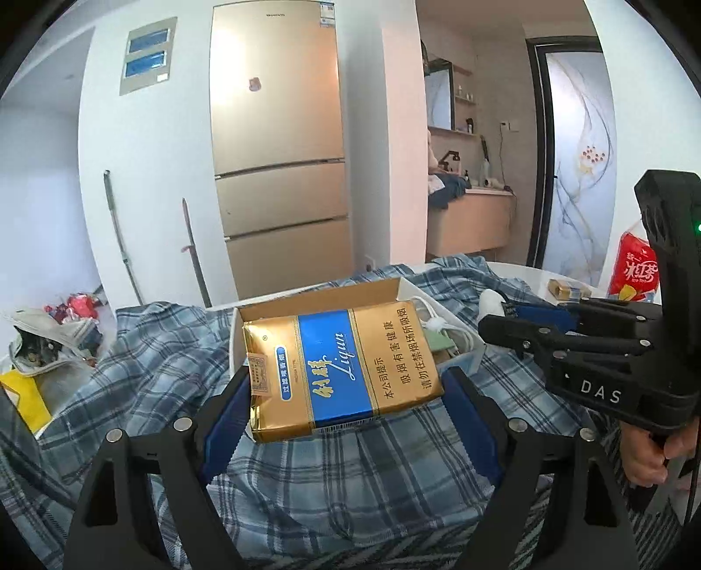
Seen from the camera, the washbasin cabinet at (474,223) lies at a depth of 1508 mm.
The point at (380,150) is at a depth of 1201 mm.
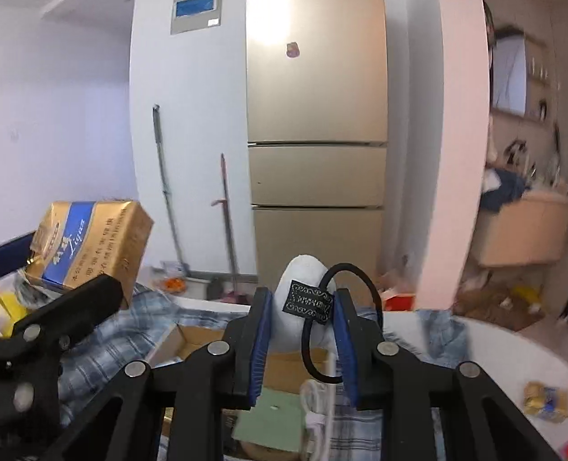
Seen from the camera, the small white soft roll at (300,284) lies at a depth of 113 mm.
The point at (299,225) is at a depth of 1105 mm.
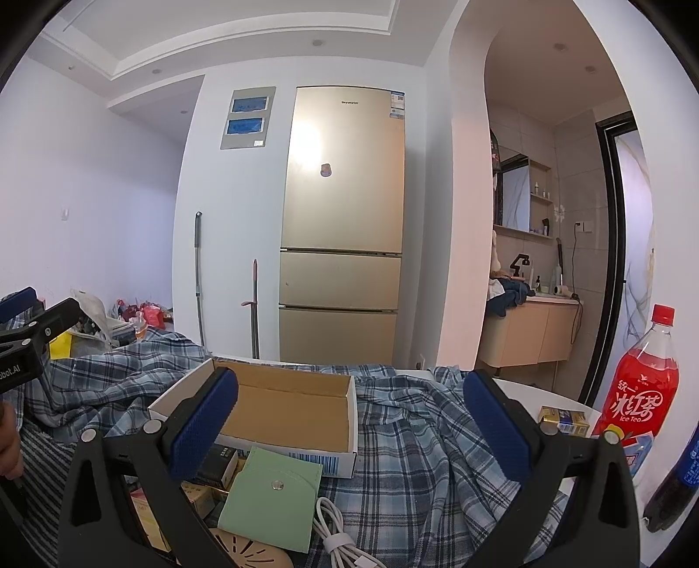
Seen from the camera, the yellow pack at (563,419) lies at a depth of 268 mm.
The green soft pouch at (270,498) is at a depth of 162 mm.
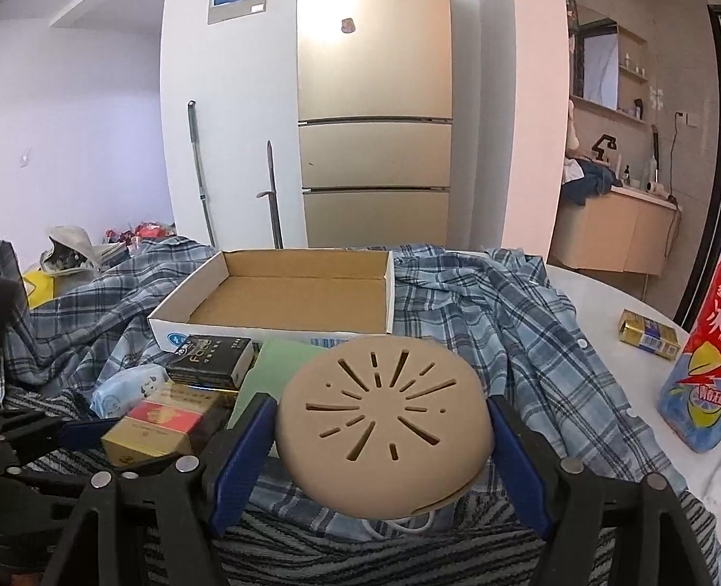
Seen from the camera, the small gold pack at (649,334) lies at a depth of 268 mm.
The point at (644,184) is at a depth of 1255 mm.
